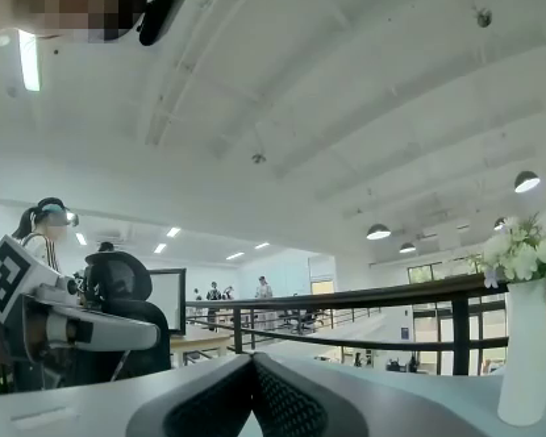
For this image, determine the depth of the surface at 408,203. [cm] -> I'd estimate 547.8 centimetres.
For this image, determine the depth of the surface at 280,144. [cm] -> I'd estimate 387.6 centimetres.
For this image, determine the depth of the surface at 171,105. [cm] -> I'd estimate 247.6 centimetres.
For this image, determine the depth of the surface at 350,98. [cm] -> I'd estimate 297.3 centimetres.
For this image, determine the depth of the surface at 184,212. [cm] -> I'd estimate 318.5 centimetres.
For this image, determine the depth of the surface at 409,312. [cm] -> I'd estimate 612.2 centimetres.
